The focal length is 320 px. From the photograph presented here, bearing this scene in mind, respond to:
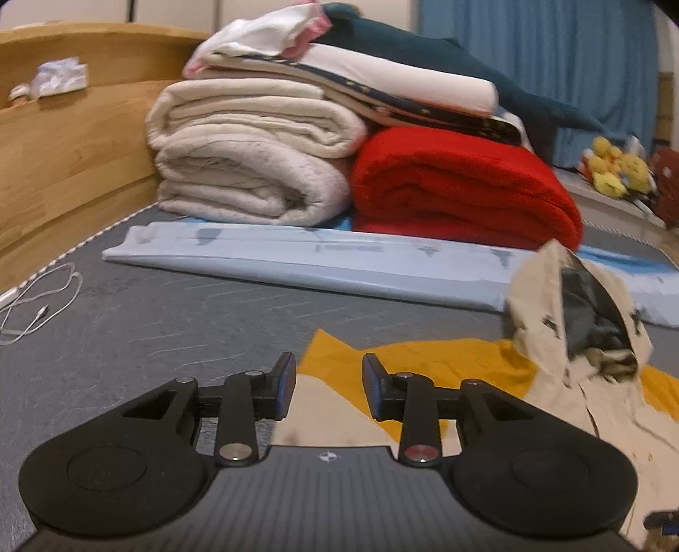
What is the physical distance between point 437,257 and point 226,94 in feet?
2.085

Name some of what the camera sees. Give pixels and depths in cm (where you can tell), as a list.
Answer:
- white cable (37, 306)
- stacked blankets (254, 161): 65.3 cm
- grey mattress (169, 314): 45.2 cm

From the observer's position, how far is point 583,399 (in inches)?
11.27

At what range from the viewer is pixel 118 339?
39.0 cm

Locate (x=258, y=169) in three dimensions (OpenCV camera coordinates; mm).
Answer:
(-165, -254, 662)

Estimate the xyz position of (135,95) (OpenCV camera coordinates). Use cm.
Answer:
(-57.0, -54.3, 66.5)

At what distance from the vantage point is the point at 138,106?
689 mm

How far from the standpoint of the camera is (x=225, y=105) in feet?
2.202

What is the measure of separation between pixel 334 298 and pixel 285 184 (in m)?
0.301

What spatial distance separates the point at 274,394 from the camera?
0.323 feet

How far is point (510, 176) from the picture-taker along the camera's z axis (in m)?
0.535

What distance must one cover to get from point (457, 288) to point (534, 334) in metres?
0.191

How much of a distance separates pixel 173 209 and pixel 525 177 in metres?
0.872

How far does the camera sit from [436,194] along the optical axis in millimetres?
613

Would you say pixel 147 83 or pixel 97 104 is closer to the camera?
pixel 97 104

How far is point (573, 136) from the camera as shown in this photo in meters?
1.268

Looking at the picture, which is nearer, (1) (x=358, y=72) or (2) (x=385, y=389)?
(2) (x=385, y=389)

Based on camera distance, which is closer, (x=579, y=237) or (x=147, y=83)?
(x=579, y=237)
